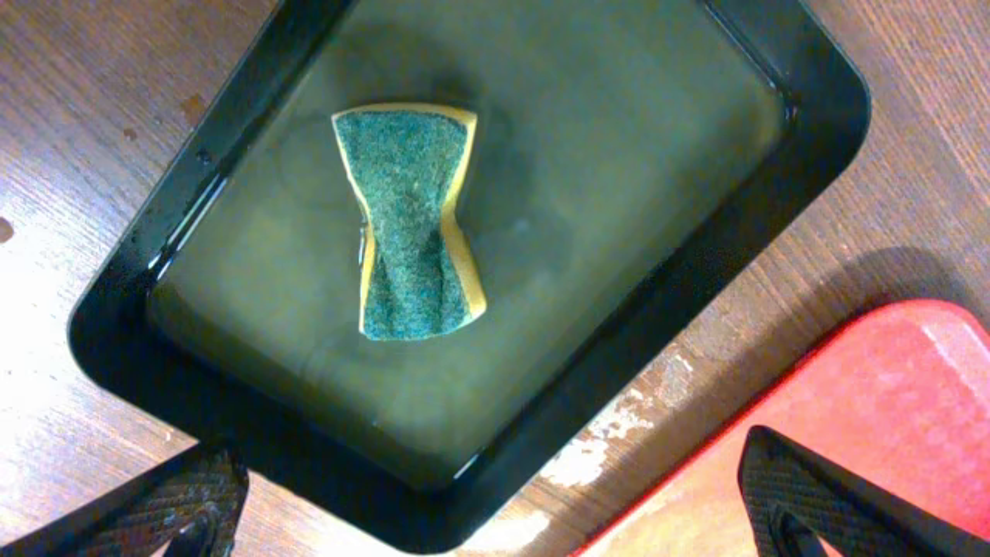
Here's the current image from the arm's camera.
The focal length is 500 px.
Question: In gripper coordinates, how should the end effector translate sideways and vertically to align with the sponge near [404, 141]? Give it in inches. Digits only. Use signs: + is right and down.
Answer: -1.3, -1.5

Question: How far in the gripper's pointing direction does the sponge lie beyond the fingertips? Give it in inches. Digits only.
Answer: 4.4

